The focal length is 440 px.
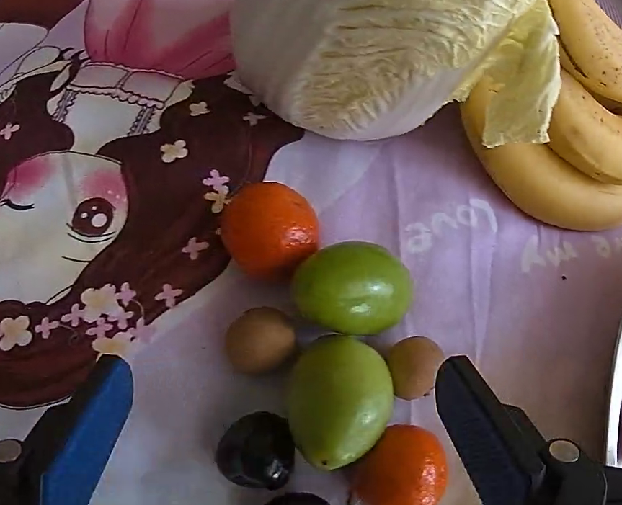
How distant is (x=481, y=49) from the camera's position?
0.14 metres

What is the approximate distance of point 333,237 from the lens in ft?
0.65

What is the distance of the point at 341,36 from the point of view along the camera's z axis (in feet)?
0.46

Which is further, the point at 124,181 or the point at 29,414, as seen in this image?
the point at 124,181

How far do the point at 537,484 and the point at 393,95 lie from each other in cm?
14.4

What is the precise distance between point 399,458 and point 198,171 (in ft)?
0.49

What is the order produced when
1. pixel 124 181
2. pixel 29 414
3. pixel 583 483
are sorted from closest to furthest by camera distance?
1. pixel 583 483
2. pixel 29 414
3. pixel 124 181

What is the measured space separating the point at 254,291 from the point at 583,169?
7.07 inches

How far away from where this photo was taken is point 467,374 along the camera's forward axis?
9.9 centimetres

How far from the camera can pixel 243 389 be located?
6.52 inches

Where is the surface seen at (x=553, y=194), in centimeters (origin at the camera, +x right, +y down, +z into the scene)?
(12.8, -2.9, 20.7)

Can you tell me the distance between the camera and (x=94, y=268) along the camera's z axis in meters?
0.17

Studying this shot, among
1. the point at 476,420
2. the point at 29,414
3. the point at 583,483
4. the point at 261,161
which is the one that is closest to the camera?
the point at 583,483

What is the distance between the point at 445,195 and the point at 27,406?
0.21 m

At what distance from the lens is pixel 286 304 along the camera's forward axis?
183mm

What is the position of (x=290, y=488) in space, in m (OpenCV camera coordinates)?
(-0.007, 0.091, 0.152)

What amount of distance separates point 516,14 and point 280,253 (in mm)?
124

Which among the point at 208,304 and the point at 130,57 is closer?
the point at 208,304

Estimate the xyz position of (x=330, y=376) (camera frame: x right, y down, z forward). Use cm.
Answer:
(0.7, 4.2, 14.4)

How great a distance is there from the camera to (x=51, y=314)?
163 mm

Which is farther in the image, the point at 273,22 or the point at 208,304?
the point at 208,304

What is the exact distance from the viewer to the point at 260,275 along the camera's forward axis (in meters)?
0.17

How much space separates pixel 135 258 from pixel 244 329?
0.06 metres
